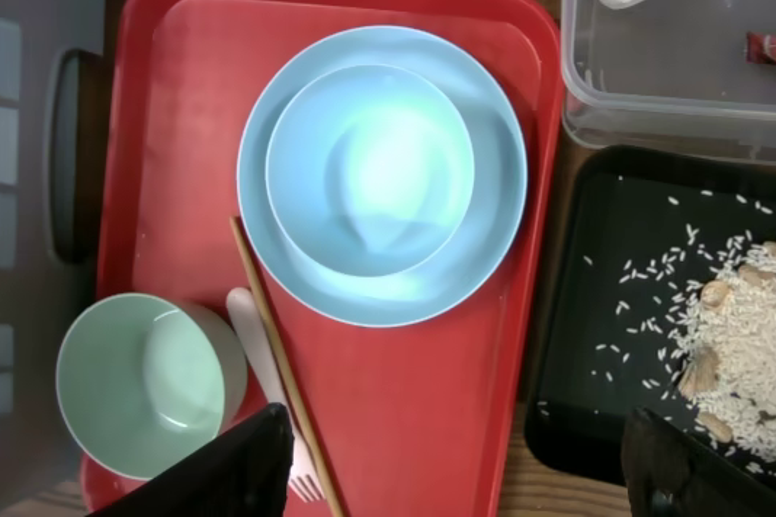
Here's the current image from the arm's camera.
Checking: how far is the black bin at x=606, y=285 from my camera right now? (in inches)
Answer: 11.6 inches.
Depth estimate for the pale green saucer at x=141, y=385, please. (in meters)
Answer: About 0.337 meters from the camera.
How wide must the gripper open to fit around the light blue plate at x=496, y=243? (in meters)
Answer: Close to 0.185 meters.
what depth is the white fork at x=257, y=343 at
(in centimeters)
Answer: Estimated at 32.3 centimeters.
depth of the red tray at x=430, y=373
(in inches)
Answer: Somewhere near 12.3 inches.
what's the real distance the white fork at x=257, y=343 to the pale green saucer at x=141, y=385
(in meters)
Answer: Somewhere around 0.098 meters.
